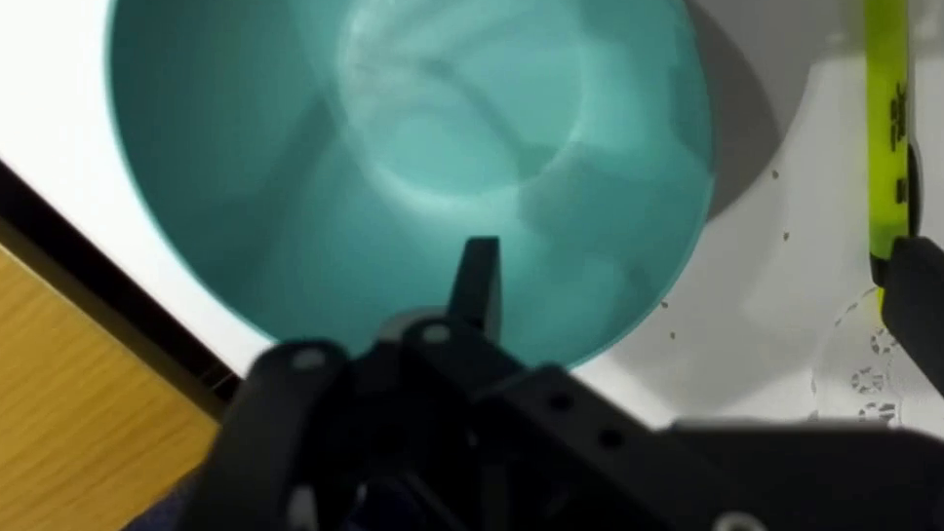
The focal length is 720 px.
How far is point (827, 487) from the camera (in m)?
0.085
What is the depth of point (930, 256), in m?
0.144
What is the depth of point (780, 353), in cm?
30.0
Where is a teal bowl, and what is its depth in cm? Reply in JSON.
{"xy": [406, 74], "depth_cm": 25.9}
